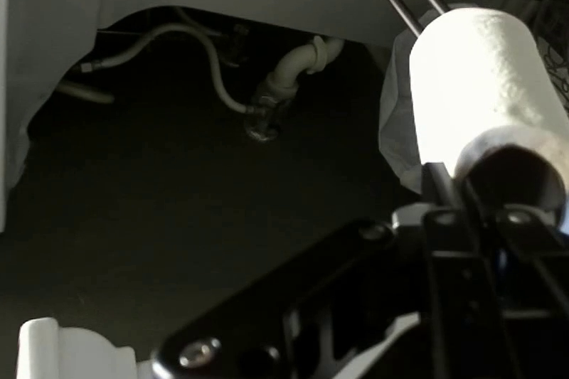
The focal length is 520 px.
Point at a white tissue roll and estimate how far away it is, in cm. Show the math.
Location: (486, 103)
Opposite edges: (419, 156), (556, 95)
Size in pixels = sqrt((556 - 419)^2 + (156 - 95)^2) = 150 px
Real size: about 4.9 cm
Depth = focal length * real size / size in pixels = 520 * 4.9 / 150 = 17.0 cm
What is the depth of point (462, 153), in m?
0.160
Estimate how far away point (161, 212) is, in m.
0.674
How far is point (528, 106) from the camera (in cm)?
16.3
